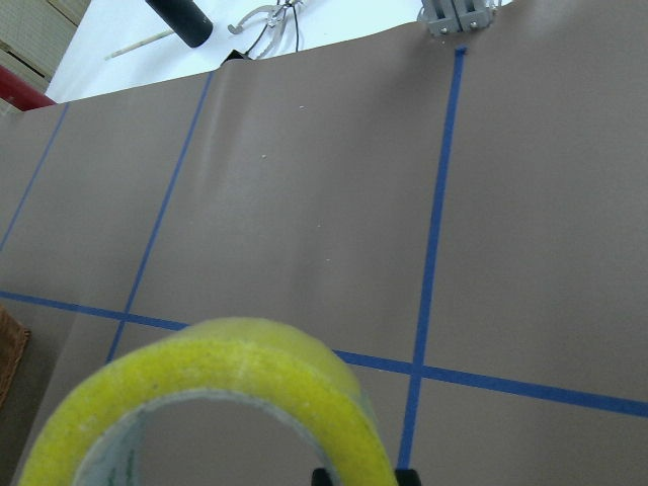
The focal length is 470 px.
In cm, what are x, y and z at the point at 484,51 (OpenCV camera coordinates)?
(17.2, -20.4, 50.0)

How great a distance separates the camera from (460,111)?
1.592ft

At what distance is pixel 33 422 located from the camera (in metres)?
0.615

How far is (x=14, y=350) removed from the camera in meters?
0.676

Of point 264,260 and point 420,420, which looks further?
point 264,260

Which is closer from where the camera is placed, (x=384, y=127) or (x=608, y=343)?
(x=608, y=343)

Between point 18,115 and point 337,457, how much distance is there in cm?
120.9

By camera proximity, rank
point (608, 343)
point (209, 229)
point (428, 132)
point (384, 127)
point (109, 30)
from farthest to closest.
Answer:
point (109, 30), point (209, 229), point (384, 127), point (428, 132), point (608, 343)

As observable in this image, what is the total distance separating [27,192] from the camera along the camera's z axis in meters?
0.880

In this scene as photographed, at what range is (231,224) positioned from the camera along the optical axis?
58.4cm

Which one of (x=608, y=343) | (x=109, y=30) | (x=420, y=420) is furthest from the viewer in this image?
(x=109, y=30)

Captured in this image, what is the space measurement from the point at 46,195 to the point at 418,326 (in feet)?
2.433

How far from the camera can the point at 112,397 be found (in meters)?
0.104

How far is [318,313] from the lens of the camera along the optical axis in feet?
1.552

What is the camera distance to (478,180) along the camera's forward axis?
0.446 m

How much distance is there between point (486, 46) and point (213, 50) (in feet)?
2.059

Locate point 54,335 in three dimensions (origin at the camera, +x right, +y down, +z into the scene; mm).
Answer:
(-388, 135, 669)

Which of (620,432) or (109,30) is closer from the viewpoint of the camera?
(620,432)

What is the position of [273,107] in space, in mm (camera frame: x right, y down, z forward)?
(-68, -181, 632)

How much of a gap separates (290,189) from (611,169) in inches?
12.91

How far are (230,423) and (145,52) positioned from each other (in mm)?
936

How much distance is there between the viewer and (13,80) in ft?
3.463

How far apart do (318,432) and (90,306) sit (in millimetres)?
641
